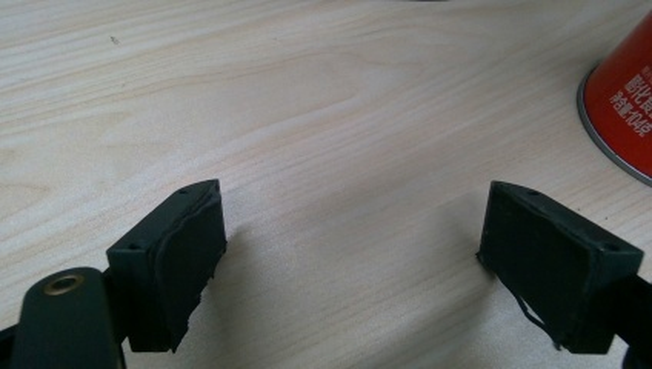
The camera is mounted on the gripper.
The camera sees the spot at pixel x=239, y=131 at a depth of thirteen centimetres.
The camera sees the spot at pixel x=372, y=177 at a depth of twelve centimetres.
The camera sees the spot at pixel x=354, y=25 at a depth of sixteen centimetres.
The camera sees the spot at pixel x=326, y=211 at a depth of eleven centimetres.
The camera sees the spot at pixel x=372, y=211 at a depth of eleven centimetres.
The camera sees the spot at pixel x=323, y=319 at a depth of ten centimetres.
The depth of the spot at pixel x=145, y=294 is six centimetres.
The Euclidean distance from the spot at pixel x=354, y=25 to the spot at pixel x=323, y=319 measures thirteen centimetres.
